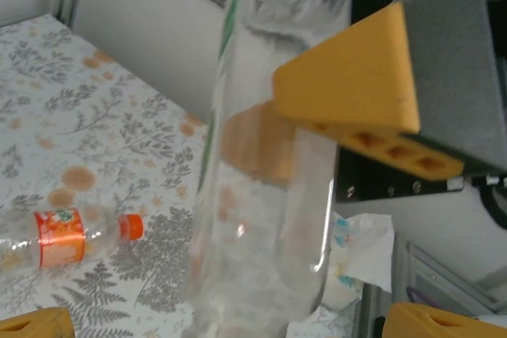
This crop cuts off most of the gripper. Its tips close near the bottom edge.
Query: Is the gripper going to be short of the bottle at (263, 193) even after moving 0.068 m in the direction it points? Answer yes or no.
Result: no
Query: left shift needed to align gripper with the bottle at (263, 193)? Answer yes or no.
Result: no
